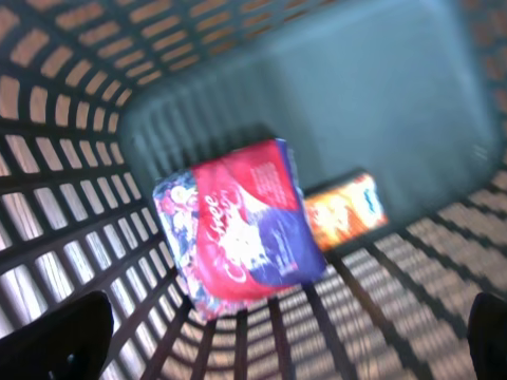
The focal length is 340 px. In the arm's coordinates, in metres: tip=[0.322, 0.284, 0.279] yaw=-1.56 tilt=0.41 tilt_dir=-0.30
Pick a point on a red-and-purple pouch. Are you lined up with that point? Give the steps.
Red-and-purple pouch: at (237, 232)
Where the gripper would land: (253, 215)
Gap right in the picture: about -0.013 m
Gap up in the picture: about -0.015 m
Picture right, in the arm's axes = (cos(yaw), sin(yaw)) = (cos(-1.56), sin(-1.56)) = (0.011, -1.000)
Picture up, in the arm's axes = (-sin(yaw), cos(yaw)) = (1.000, 0.011)
Move = gap right * picture right + gap up * picture up = -0.013 * (0.011, -1.000) + (-0.015) * (1.000, 0.011) = (-0.015, 0.013) m
Target = tip + move = (0.322, 0.284) + (-0.015, 0.013) = (0.307, 0.297) m
Distance to move = sqrt((-0.015)^2 + 0.013^2) = 0.01985 m
Lined up (within 0.02 m)? 0.01985 < 0.02, so yes
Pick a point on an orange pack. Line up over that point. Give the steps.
Orange pack: at (345, 211)
Where the gripper would land: (253, 215)
Gap right in the picture: about 0.090 m
Gap up in the picture: about -0.002 m
Picture right, in the arm's axes = (cos(yaw), sin(yaw)) = (cos(-1.56), sin(-1.56)) = (0.011, -1.000)
Picture up, in the arm's axes = (-sin(yaw), cos(yaw)) = (1.000, 0.011)
Move = gap right * picture right + gap up * picture up = 0.090 * (0.011, -1.000) + (-0.002) * (1.000, 0.011) = (-0.001, -0.090) m
Target = tip + move = (0.322, 0.284) + (-0.001, -0.090) = (0.321, 0.194) m
Distance to move = sqrt((-0.001)^2 + (-0.090)^2) = 0.090 m
Lined up before moving (within 0.02 m)? 0.090 >= 0.02, so no
